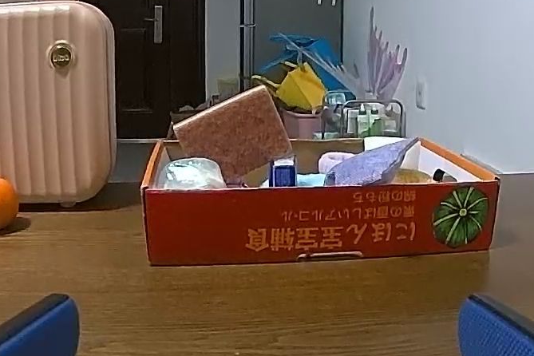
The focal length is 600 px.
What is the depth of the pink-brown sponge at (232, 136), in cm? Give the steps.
Real size ~ 7.2 cm
Endpoints: (217, 104), (249, 171)
Size in the image = sqrt((249 - 217)**2 + (171 - 104)**2) = 74 px
Depth = focal length * real size / size in the image = 600 * 7.2 / 74 = 58.4 cm
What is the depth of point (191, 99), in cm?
498.0
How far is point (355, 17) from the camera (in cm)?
299.3
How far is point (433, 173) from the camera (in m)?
0.681
